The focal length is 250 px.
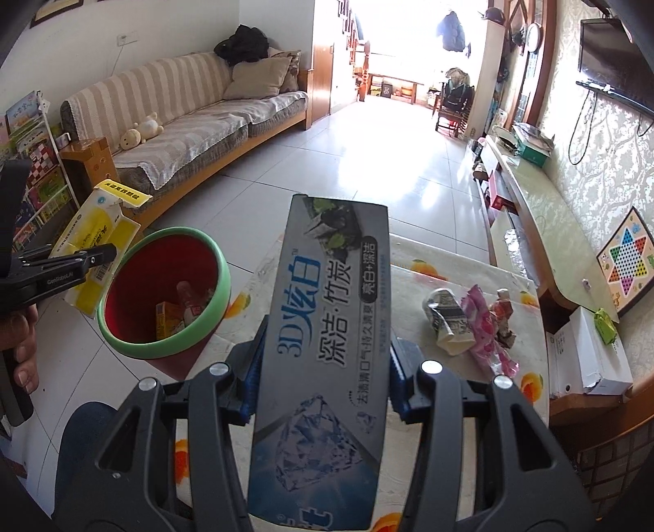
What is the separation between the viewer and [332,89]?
2314 mm

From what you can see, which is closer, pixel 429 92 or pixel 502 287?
pixel 502 287

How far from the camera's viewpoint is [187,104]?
1296mm

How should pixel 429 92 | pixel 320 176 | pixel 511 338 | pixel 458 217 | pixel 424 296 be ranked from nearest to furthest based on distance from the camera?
pixel 511 338 < pixel 424 296 < pixel 458 217 < pixel 320 176 < pixel 429 92

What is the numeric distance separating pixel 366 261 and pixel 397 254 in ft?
1.137

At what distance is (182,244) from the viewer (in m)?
0.398

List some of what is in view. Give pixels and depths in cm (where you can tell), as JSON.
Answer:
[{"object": "low TV cabinet", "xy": [544, 212]}, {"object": "bin", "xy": [164, 286], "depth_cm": 43.6}, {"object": "grey toothpaste box", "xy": [323, 327], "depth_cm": 8.6}, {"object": "crumpled carton", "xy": [446, 323], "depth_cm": 28.1}, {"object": "table", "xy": [413, 261], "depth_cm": 41.8}, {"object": "white box", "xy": [593, 356]}]

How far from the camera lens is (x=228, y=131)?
113.7 cm

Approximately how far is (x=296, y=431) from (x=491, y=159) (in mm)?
1727

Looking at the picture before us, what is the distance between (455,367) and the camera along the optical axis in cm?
28.4

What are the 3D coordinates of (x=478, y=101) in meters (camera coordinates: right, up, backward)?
(1.726, 1.744, -2.044)

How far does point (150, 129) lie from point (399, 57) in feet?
13.422

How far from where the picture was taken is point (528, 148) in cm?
109.0

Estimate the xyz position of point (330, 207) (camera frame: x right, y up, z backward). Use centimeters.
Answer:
(0.2, 2.2, -11.2)

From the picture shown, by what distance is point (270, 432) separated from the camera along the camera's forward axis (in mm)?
67

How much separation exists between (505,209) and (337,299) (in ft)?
3.969

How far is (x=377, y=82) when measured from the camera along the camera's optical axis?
12.085ft

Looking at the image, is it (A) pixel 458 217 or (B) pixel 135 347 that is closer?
(B) pixel 135 347
